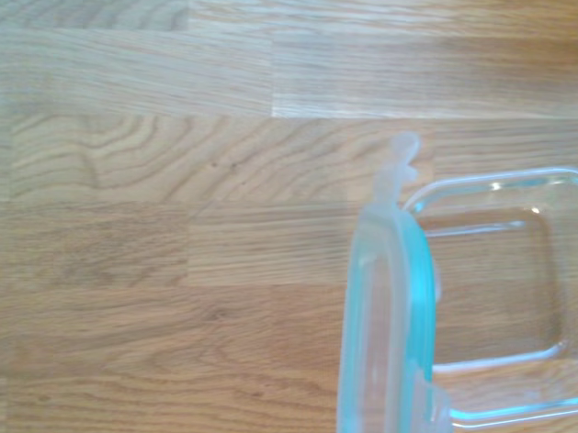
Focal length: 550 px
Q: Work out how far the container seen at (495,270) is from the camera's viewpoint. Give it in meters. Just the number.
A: 0.340
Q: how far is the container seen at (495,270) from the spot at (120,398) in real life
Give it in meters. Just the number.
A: 0.237
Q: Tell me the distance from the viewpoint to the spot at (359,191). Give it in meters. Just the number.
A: 0.336
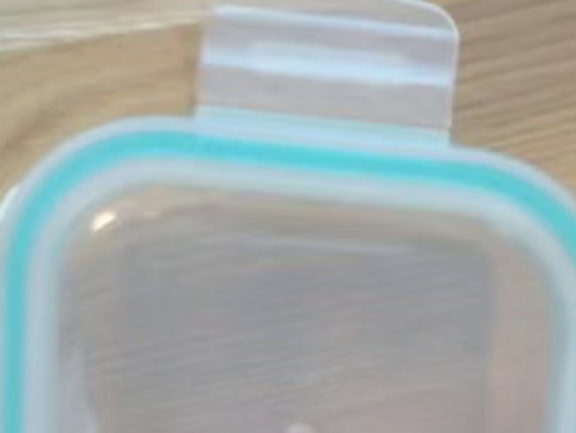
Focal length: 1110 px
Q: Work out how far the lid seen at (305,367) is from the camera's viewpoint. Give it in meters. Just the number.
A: 0.287
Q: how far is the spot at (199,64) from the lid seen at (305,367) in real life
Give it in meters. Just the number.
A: 0.081
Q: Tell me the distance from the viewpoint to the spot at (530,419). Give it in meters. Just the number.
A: 0.285
